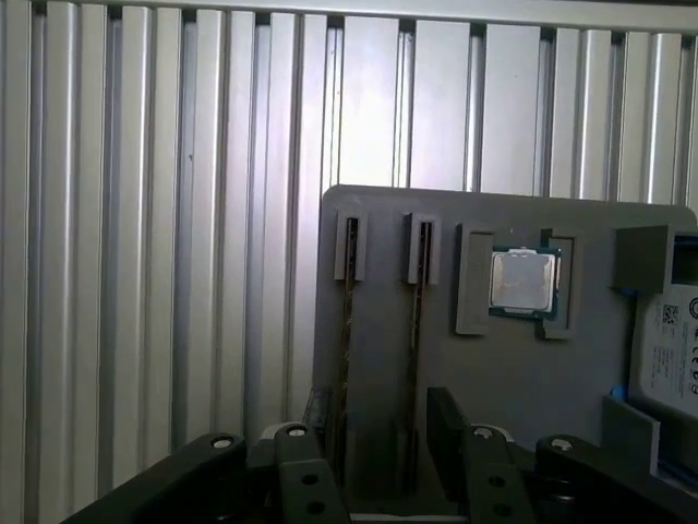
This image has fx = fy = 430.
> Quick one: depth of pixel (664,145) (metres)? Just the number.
0.239
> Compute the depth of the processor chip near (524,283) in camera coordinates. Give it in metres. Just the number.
0.225
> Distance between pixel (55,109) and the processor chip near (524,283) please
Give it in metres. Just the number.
0.269
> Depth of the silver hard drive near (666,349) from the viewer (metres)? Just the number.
0.206
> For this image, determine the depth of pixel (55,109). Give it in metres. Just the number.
0.232
